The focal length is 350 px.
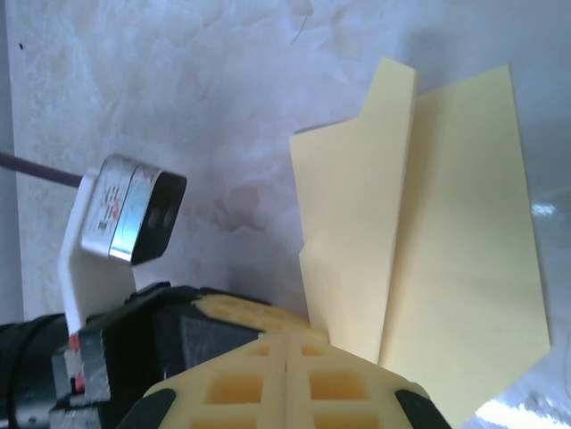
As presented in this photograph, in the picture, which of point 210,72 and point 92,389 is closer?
point 92,389

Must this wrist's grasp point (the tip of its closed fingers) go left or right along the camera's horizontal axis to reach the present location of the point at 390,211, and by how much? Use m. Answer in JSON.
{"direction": "right", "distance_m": 0.041}

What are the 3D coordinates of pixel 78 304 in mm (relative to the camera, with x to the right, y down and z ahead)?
(-83, 35, 140)

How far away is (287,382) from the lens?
6.6 cm

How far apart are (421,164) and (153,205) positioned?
0.106 m

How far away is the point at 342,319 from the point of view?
160 mm

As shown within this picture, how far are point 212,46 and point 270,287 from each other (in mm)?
148

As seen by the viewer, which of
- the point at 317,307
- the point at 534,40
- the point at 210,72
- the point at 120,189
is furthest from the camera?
the point at 210,72

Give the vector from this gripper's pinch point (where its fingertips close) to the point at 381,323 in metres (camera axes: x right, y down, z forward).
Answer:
(0.039, 0.008, 0.053)

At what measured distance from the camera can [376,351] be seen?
0.491 ft

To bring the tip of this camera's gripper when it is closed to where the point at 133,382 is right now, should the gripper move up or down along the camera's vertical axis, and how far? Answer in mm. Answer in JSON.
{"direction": "down", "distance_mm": 24}

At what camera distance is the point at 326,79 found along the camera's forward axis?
162 millimetres

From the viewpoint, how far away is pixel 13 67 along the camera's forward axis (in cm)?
48.7

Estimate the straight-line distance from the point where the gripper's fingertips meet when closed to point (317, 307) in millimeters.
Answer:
79

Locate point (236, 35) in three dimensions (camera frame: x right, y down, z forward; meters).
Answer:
(-0.028, -0.104, 0.198)

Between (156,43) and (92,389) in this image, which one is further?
(156,43)

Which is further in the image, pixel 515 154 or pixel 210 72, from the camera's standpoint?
pixel 210 72

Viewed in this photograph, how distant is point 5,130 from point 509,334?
0.666 m

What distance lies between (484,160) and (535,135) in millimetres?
16

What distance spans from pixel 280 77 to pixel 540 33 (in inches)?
4.31

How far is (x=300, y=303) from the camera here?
18.0cm

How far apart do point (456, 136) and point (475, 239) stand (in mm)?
38

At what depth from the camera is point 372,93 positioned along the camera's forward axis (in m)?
0.141

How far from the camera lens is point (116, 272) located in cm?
16.1

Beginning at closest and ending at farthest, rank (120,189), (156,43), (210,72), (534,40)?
(534,40)
(120,189)
(210,72)
(156,43)

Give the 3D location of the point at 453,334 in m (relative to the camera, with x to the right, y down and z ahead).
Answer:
(0.064, 0.044, 0.132)

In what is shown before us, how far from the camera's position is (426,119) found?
134 millimetres
